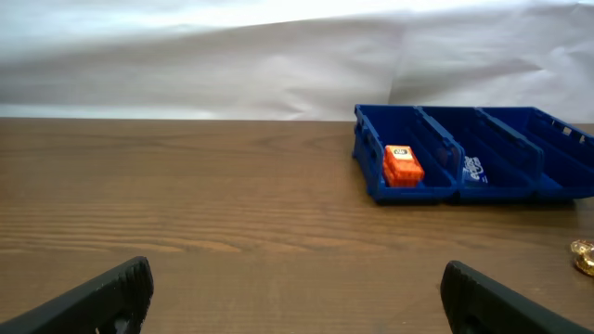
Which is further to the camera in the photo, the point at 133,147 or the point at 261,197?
the point at 133,147

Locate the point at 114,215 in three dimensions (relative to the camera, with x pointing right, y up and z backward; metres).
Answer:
(-0.214, -0.058, -0.363)

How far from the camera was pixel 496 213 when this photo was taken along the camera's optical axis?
1.264 ft

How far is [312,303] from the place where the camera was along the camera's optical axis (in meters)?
0.27

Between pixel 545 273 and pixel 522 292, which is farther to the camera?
pixel 545 273

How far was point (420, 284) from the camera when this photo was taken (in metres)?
0.29

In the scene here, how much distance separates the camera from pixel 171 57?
1.791ft

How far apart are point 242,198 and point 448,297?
332 mm

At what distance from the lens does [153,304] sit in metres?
0.27

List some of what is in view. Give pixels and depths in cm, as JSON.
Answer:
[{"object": "white backdrop", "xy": [232, 56], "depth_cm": 54.5}, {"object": "blue packet", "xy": [473, 169], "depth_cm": 43.7}]

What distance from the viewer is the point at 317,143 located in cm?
53.8

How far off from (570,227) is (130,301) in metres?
0.48

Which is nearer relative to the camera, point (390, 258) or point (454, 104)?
point (390, 258)

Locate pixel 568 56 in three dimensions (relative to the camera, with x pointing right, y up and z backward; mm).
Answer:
(517, 208, -556)

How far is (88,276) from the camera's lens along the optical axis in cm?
28.9

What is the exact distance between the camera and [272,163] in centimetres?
47.5

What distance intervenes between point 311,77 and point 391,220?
31.7cm

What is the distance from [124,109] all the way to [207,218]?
1.228ft
